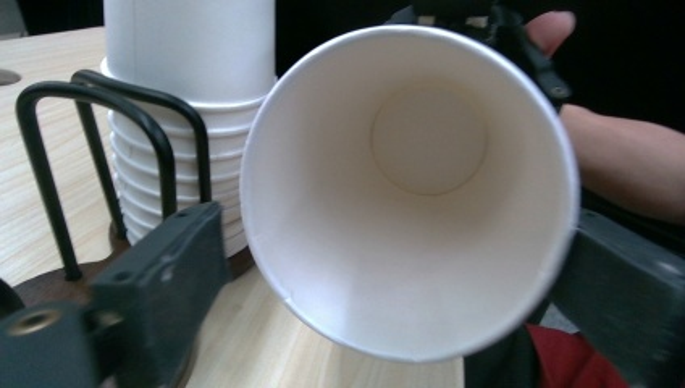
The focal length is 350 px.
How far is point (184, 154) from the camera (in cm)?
17.6
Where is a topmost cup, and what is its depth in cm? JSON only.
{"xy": [191, 49], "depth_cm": 15.2}
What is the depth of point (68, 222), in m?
0.243
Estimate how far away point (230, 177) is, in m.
0.197
